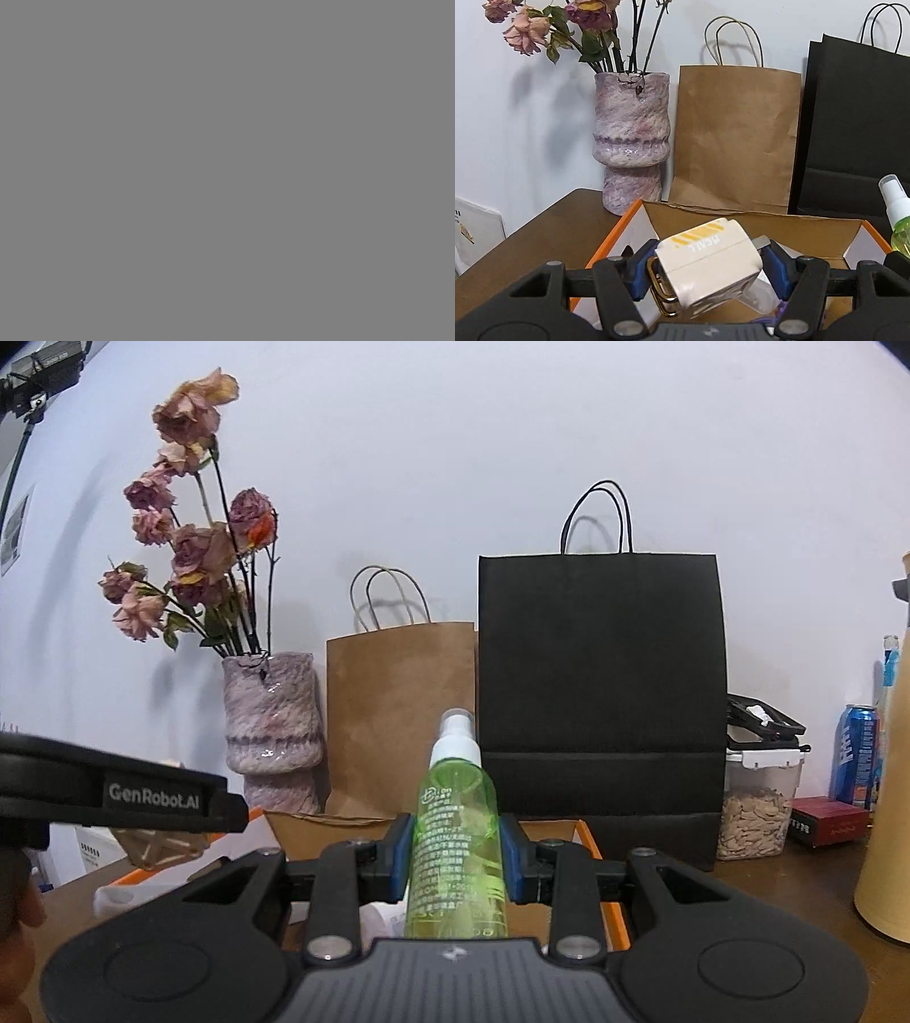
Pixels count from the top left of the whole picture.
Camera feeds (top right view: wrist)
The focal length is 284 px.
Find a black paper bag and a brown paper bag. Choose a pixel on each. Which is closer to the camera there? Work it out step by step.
Black paper bag: pixel (873, 127), depth ≈ 36.8 cm
Brown paper bag: pixel (737, 135), depth ≈ 44.3 cm
Comparison: 36.8 < 44.3
Answer: black paper bag
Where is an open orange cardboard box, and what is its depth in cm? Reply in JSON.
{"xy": [623, 227], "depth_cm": 30.8}
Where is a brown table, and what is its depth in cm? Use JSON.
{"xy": [536, 238], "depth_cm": 36.6}
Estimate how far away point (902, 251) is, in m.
0.149
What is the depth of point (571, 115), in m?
0.548
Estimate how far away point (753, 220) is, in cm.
37.7
